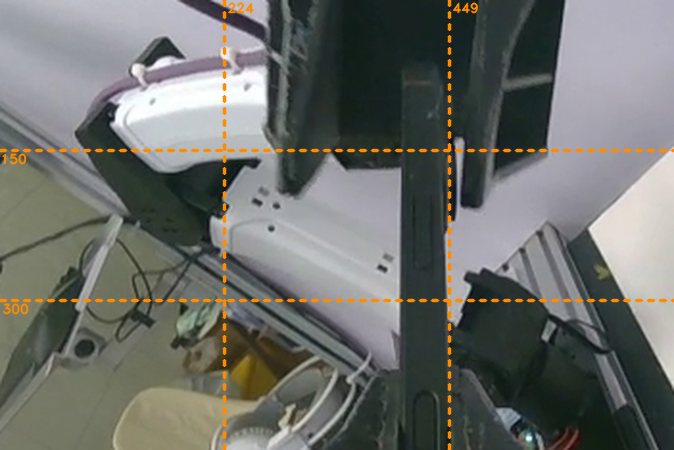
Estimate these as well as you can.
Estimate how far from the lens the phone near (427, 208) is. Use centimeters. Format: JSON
{"answer_cm": 13.9}
